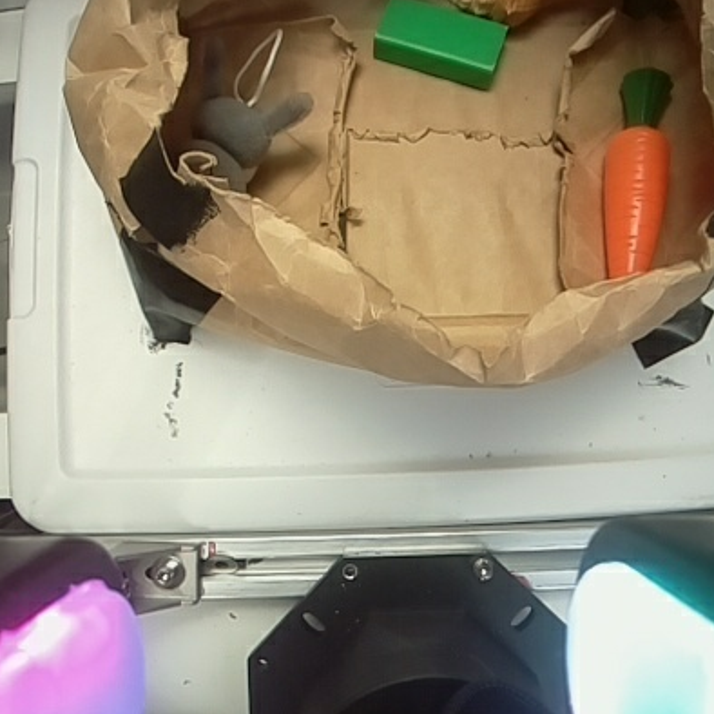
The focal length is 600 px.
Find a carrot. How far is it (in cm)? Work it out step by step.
Position in the image: (638, 156)
Endpoints: (604, 173), (667, 174)
Size in the image = √((667 − 604)² + (174 − 173)²) = 63 px
Actual size ≈ 2.8 cm
Depth = focal length × actual size ÷ size in the image = 600 × 2.8 ÷ 63 = 26.7 cm
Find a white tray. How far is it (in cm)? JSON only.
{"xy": [214, 435], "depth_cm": 28.5}
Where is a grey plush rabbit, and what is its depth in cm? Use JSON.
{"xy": [236, 133], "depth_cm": 26.2}
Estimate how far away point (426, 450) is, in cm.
28.1
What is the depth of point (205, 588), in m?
0.281
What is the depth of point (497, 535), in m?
0.278
